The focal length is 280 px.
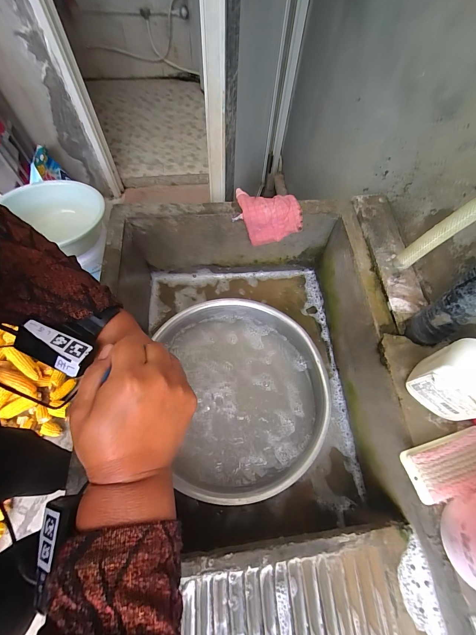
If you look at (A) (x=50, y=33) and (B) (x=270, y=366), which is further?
(A) (x=50, y=33)

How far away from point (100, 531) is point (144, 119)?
212.7 cm

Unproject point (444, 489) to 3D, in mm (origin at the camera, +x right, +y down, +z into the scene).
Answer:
(260, 217, 346)

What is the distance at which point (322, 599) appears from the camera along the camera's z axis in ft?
1.173

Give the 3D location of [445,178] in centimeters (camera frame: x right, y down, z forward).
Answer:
(33.1, -22.2, 44.0)

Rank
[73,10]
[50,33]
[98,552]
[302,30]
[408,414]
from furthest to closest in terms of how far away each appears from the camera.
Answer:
[73,10], [302,30], [50,33], [408,414], [98,552]

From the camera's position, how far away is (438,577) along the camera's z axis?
36.1 centimetres

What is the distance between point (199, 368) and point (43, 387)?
2.691 ft

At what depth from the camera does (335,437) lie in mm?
597

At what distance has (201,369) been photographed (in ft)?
1.916

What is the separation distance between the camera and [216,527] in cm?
51.8

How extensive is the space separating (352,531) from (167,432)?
356mm

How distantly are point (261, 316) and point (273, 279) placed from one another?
0.560 ft

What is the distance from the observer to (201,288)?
0.746 m

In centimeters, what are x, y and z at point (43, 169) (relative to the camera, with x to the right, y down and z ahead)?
(-79.1, -59.9, 113.6)

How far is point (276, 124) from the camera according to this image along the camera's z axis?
1.244m

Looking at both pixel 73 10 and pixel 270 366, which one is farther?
pixel 73 10

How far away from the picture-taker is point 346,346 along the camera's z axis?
610mm

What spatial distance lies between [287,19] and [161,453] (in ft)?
4.714

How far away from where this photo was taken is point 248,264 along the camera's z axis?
0.737 m

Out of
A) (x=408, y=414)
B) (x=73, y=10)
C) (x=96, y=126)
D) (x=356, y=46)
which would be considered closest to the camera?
(x=408, y=414)

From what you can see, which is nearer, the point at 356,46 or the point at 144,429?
the point at 144,429

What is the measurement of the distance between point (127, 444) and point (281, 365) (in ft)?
1.421
